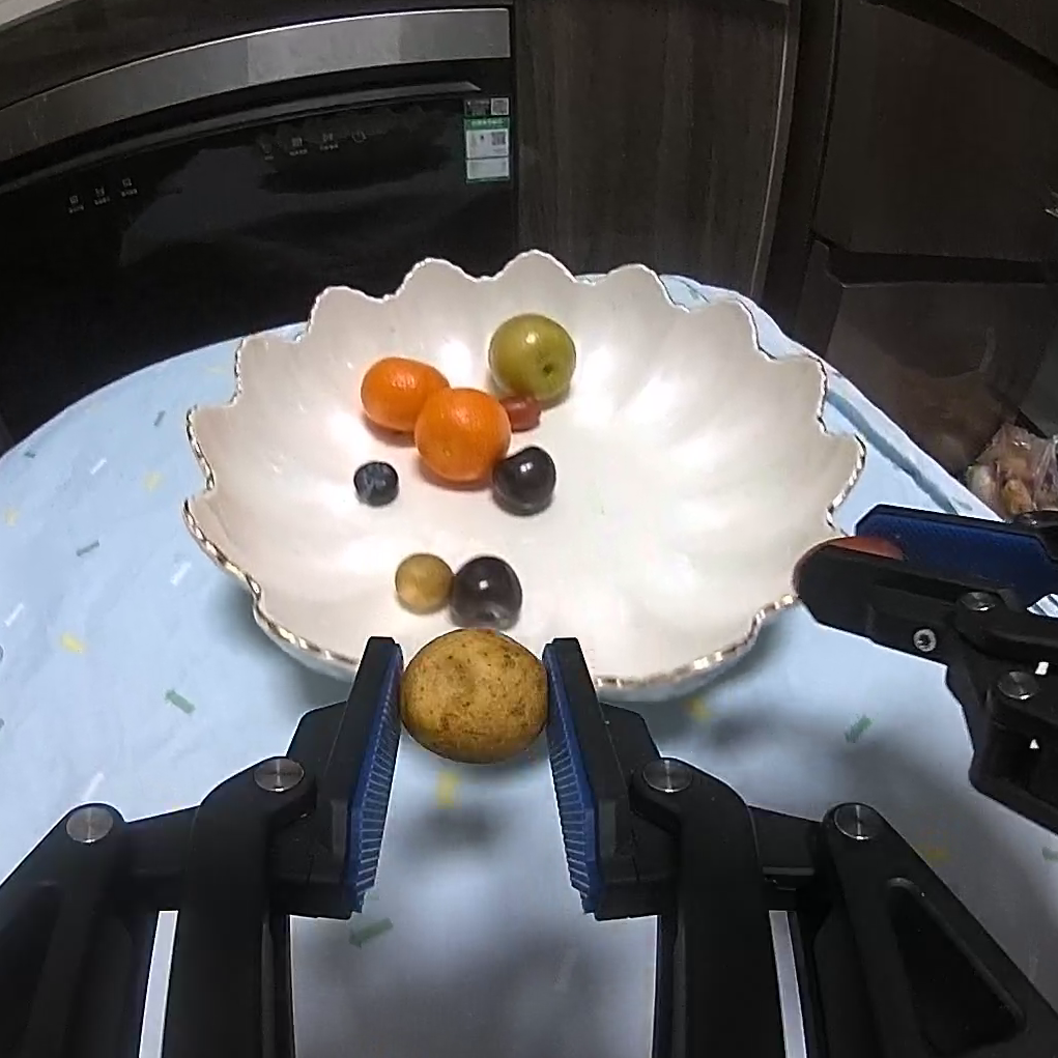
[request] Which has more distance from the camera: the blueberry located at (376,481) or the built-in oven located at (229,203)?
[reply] the built-in oven
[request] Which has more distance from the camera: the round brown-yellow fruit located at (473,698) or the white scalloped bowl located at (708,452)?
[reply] the white scalloped bowl
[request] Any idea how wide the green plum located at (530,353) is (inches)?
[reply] roughly 1.9 in
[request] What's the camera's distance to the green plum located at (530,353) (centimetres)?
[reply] roughly 32.6 cm
